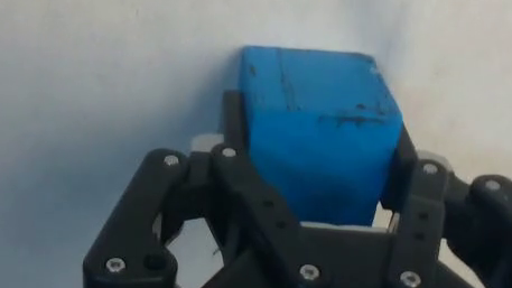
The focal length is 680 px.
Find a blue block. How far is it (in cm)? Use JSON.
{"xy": [323, 110], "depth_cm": 21.7}
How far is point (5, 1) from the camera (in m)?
0.24
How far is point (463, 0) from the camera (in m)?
0.25
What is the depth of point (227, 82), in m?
0.26
